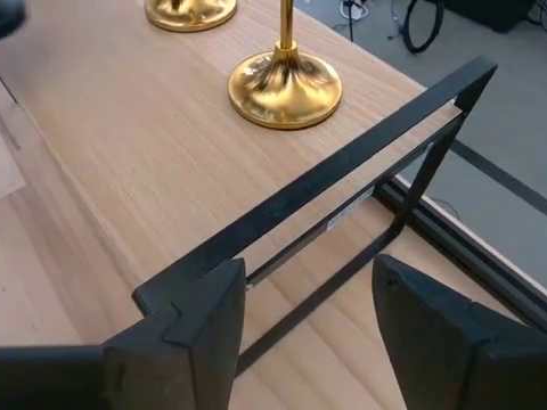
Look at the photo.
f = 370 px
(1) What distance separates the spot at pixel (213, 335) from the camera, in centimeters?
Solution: 6.7 centimeters
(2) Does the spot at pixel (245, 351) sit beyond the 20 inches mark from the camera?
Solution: no
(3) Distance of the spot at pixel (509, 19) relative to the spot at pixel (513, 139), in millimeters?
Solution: 810 millimeters
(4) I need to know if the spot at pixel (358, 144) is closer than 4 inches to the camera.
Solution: no
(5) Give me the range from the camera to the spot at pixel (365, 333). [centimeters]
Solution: 28.8 centimeters
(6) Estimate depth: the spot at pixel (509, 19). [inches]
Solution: 75.1 inches
